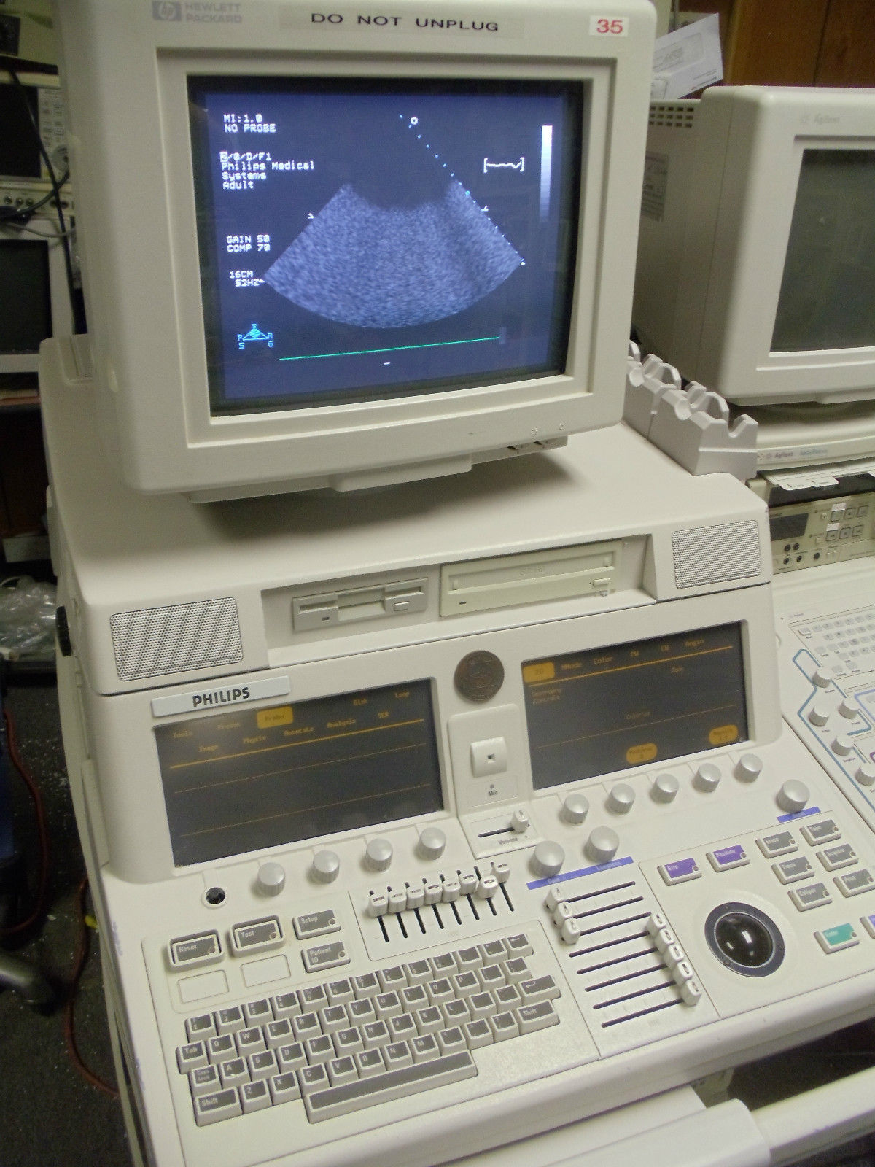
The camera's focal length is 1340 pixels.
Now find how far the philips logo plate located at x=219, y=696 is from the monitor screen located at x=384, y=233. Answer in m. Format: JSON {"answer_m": 0.364}
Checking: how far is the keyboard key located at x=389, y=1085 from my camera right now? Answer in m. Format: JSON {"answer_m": 0.917}
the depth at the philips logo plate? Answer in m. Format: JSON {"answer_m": 1.008}
